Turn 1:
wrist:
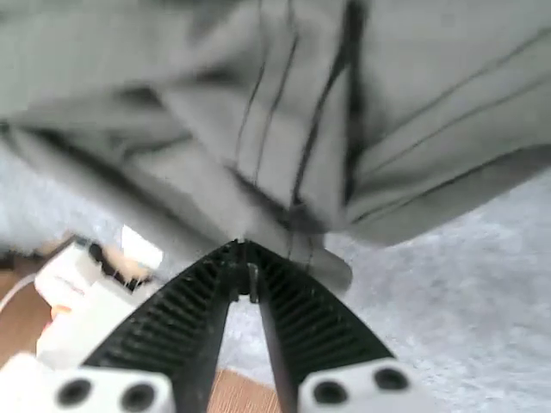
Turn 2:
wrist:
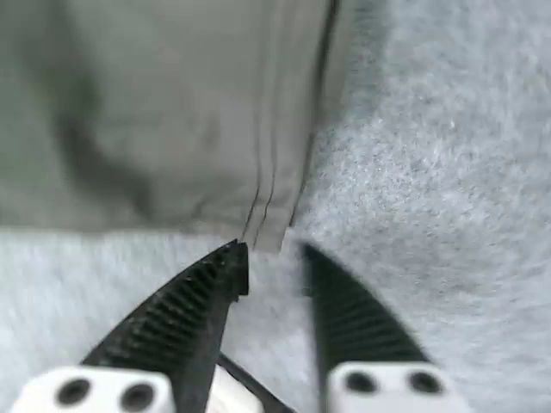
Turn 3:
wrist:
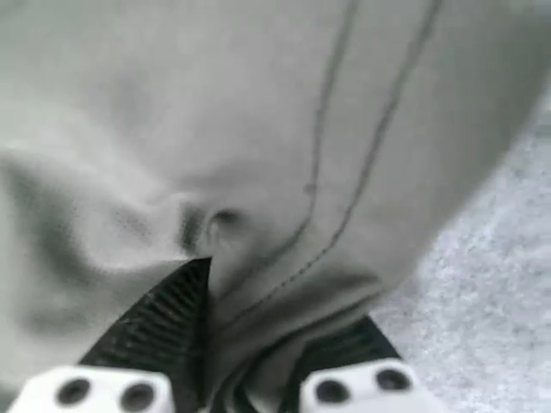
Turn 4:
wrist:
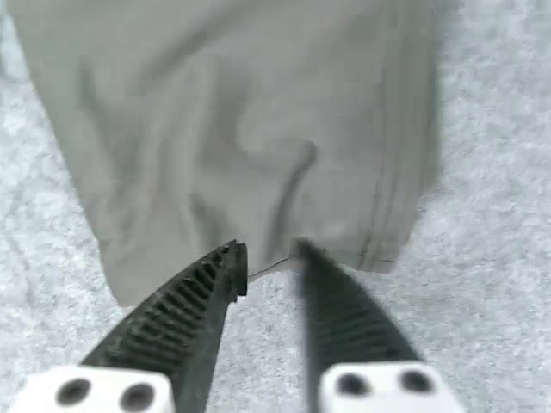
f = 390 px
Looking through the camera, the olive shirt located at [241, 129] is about 197 millimeters away.
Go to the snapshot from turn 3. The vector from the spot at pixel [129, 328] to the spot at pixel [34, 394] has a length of 23 millimeters.
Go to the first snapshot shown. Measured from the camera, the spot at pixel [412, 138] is 118 millimeters away.
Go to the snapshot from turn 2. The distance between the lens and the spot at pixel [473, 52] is 148 millimeters.
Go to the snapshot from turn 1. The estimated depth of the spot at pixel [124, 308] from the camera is 236 millimeters.
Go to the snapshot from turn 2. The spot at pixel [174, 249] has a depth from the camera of 192 millimeters.
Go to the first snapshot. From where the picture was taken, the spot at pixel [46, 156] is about 164 millimeters away.
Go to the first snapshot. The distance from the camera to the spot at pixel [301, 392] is 74 millimeters.
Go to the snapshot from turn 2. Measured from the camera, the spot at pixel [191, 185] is 174 millimeters away.
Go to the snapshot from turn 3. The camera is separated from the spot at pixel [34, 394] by 72 millimeters.
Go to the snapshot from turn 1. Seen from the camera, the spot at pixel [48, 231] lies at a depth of 246 millimeters.
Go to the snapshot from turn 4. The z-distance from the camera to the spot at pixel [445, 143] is 206 millimeters.
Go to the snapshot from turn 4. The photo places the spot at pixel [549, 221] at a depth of 219 millimeters.
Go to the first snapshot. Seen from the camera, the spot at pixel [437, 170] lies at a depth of 119 millimeters.
